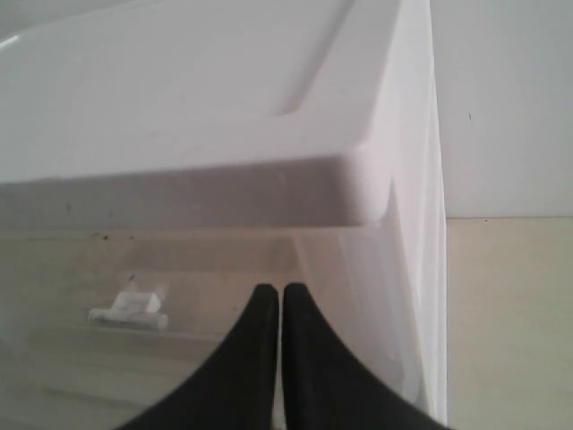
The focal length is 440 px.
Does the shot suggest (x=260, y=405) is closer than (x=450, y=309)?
Yes

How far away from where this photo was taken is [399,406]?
0.213 ft

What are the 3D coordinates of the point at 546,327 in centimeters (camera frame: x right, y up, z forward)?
(17.2, -8.6, 29.3)

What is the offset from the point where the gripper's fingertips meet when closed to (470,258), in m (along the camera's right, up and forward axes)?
(0.150, -0.018, 0.238)

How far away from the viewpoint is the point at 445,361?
288mm

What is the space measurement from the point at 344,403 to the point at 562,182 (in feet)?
1.167

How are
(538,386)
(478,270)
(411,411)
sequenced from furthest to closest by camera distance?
(478,270) > (538,386) > (411,411)

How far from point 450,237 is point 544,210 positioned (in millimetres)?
78

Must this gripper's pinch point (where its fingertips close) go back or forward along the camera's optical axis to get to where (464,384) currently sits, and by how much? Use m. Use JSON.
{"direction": "forward", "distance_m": 0.156}

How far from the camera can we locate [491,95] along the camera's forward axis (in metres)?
0.323

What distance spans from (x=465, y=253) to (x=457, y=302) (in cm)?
5.3

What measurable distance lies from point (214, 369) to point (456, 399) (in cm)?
24.5

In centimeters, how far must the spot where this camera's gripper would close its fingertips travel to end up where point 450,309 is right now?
24.1

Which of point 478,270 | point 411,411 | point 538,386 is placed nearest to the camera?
point 411,411

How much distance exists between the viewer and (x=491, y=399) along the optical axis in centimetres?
26.5

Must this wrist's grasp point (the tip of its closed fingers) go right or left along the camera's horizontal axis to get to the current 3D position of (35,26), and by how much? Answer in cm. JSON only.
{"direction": "left", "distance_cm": 23.1}

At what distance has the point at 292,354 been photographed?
8.6 centimetres

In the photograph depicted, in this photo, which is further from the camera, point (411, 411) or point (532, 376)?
point (532, 376)

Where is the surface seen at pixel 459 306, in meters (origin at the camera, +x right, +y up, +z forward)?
(0.127, -0.080, 0.324)

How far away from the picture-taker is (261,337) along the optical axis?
8.7 cm

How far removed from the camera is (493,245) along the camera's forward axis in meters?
0.363

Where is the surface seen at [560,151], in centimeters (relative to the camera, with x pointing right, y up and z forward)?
(20.7, 3.4, 33.5)

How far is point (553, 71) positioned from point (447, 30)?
76mm

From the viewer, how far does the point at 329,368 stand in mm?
76

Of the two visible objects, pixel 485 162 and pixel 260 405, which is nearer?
pixel 260 405

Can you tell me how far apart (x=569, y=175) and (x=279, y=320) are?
33.1 centimetres

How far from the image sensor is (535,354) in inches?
11.04
